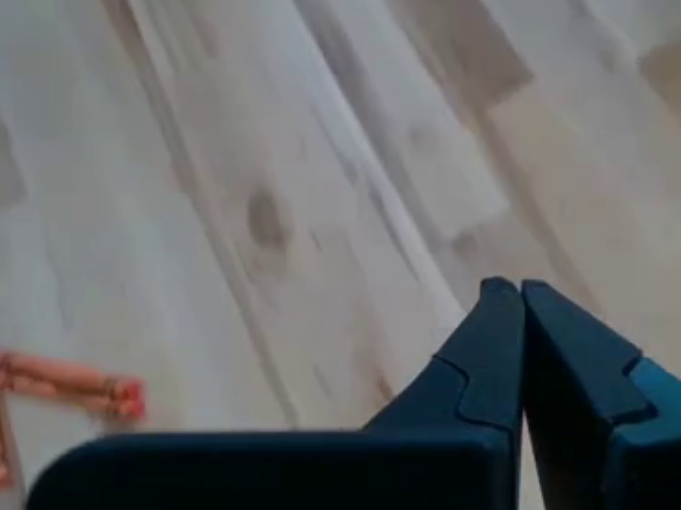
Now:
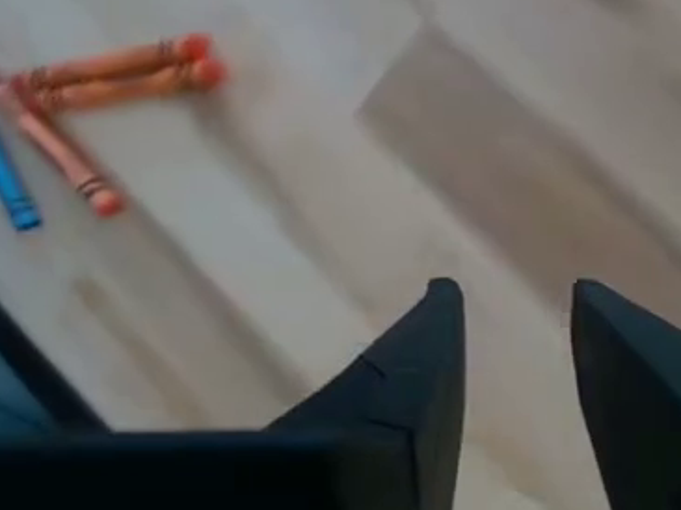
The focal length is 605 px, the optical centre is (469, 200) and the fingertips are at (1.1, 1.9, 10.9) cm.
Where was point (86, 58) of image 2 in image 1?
[50, 362]
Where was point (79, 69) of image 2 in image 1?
[39, 368]
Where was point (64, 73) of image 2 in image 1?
[27, 366]
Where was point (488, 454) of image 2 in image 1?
out of view
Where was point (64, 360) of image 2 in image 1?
out of view
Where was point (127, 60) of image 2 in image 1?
[79, 378]
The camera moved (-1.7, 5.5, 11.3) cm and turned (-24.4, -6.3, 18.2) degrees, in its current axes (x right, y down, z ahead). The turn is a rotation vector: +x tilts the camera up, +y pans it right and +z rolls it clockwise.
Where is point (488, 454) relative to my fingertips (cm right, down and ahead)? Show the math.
Same point in image 1: out of view, so can't triangulate
Depth ≈ 20.7 cm
Right of the camera = (x - centre x) * depth / focal length = (488 - 469) * 20.7 / 605 = 0.7 cm
Down from the camera = (y - centre y) * depth / focal length = (454 - 200) * 20.7 / 605 = 8.7 cm
From the fingertips = (right, down, depth) - fingertips = (0.7, 8.7, 20.7) - (1.1, 1.9, 10.9) = (-0.4, 6.8, 9.8) cm
Between the fingers? no
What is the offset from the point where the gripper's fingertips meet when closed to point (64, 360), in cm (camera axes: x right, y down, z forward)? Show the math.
Same point in image 1: out of view, so can't triangulate
Depth ≈ 25.9 cm
Right of the camera ≈ -17.6 cm
Down from the camera ≈ 6.9 cm
From the fingertips = (right, down, depth) - fingertips = (-17.6, 6.9, 25.9) - (1.1, 1.9, 10.9) = (-18.7, 5.0, 15.0) cm
Between the fingers? no
